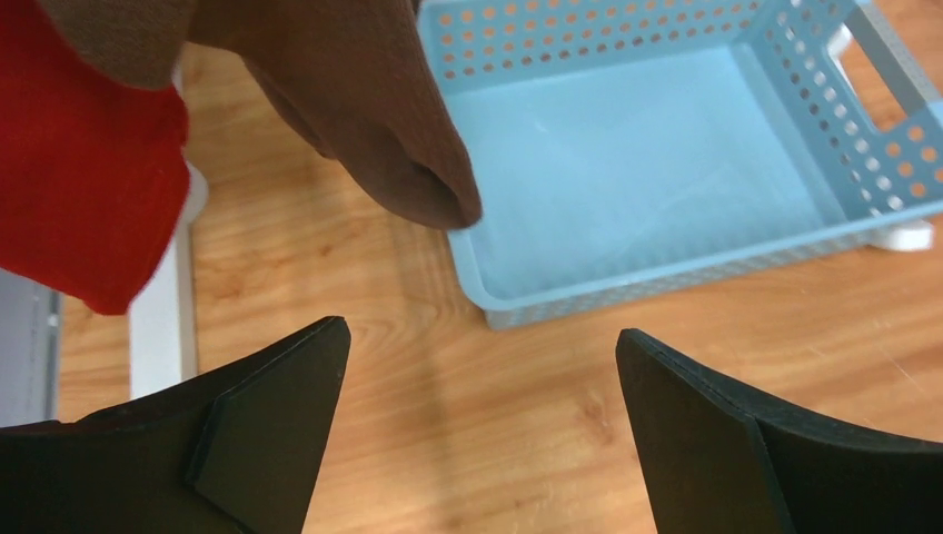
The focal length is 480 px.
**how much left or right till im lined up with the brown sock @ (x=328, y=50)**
Roughly 5.1 cm to the left.

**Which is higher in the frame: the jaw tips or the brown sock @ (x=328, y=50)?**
In the frame, the brown sock @ (x=328, y=50) appears higher than the jaw tips.

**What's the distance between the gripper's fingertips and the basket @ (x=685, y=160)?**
27.8 cm in a straight line.

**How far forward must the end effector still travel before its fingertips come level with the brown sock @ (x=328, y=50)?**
Looks like 7.5 cm.

